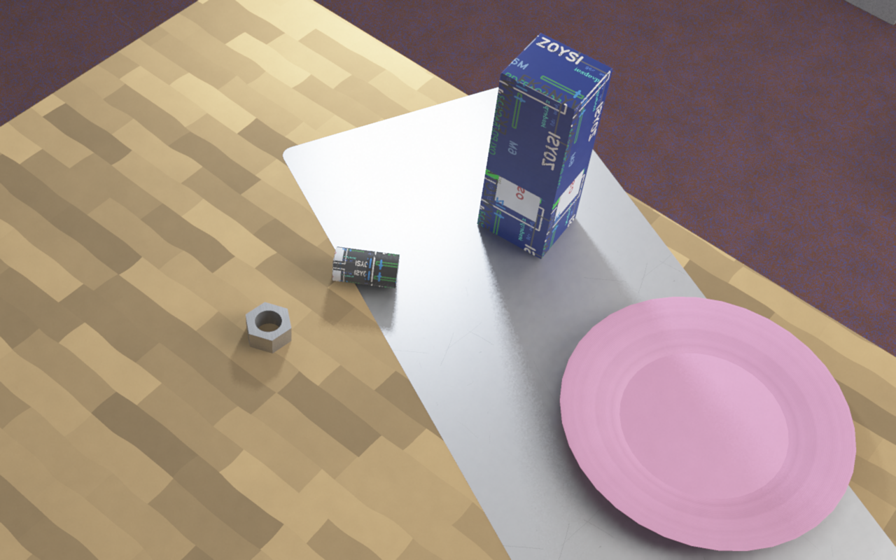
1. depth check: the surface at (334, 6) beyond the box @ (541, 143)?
yes
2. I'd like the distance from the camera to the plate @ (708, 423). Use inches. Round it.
45 in
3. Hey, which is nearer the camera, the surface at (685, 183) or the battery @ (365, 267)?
the battery @ (365, 267)
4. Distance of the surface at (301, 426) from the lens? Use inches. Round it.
44 in
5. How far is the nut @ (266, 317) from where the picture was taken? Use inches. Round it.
46 in
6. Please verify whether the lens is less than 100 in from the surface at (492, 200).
yes
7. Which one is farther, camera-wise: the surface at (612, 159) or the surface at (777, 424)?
the surface at (612, 159)
